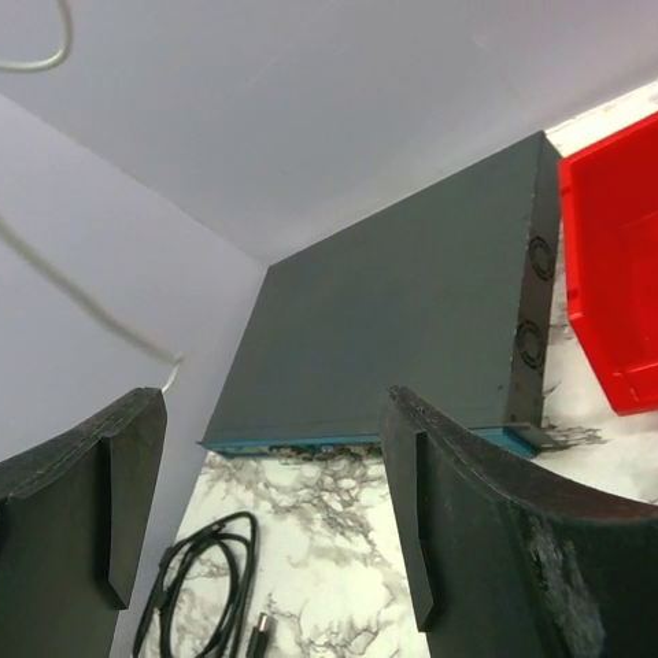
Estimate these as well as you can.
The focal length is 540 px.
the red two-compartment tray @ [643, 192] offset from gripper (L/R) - right: 25.8 cm
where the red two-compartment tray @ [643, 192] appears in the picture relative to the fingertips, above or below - above
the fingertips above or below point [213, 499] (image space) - above
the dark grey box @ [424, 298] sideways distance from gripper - right: 12.8 cm
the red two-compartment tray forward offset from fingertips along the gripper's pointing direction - 23.7 cm
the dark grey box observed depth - 49.2 cm
